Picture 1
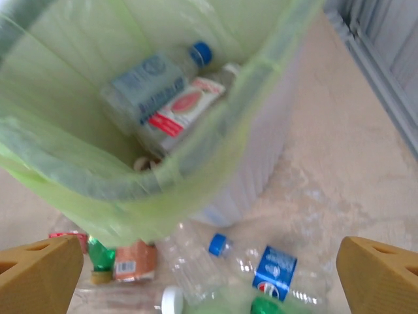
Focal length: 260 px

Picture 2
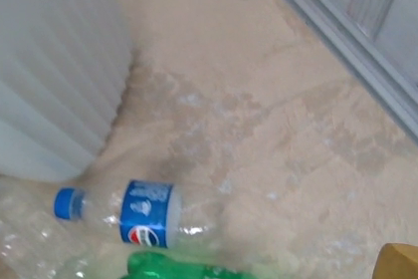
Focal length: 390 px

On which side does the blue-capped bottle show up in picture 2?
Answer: left
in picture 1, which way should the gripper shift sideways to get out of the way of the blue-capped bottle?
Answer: left
